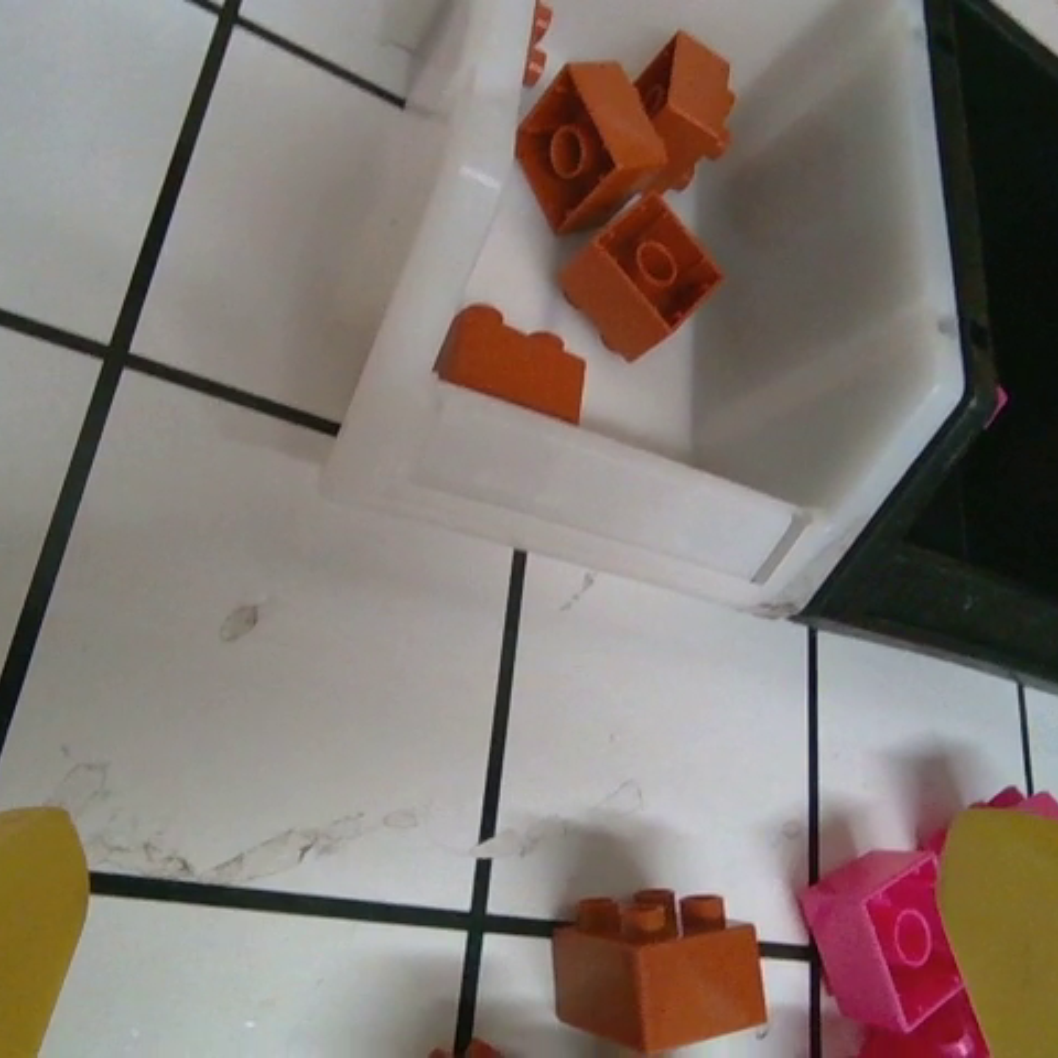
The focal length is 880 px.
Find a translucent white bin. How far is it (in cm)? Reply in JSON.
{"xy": [728, 441], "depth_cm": 23.2}
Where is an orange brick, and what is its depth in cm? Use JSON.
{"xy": [655, 979], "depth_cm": 16.7}
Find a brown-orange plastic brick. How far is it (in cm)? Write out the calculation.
Location: (591, 148)
Endpoints: (553, 79), (617, 207)
Apparent size = √((617 − 553)² + (207 − 79)²) = 143 px
Real size ≈ 3.7 cm
Distance from the camera = focal length × real size ÷ apparent size = 880 × 3.7 ÷ 143 = 22.8 cm
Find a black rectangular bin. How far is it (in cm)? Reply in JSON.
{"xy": [1041, 538], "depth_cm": 27.5}
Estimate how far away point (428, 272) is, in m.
0.147
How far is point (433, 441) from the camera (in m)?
0.166
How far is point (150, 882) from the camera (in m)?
0.158
